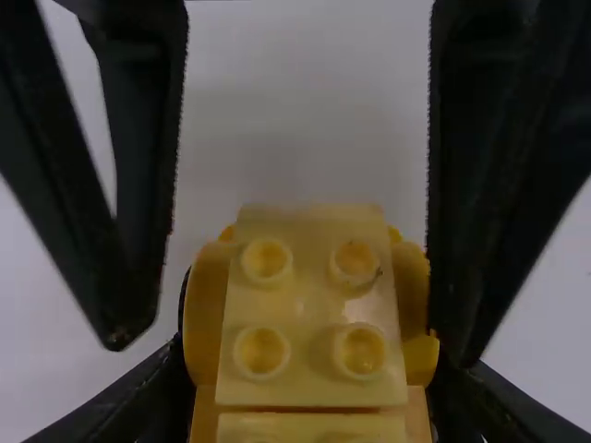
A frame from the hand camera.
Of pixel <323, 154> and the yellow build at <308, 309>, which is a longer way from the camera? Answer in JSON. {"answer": "pixel <323, 154>"}
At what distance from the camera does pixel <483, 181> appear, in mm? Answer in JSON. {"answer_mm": 52}
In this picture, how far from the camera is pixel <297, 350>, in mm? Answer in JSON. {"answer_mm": 66}
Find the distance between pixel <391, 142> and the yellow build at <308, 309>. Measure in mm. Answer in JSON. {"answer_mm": 92}
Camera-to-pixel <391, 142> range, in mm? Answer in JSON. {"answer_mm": 141}
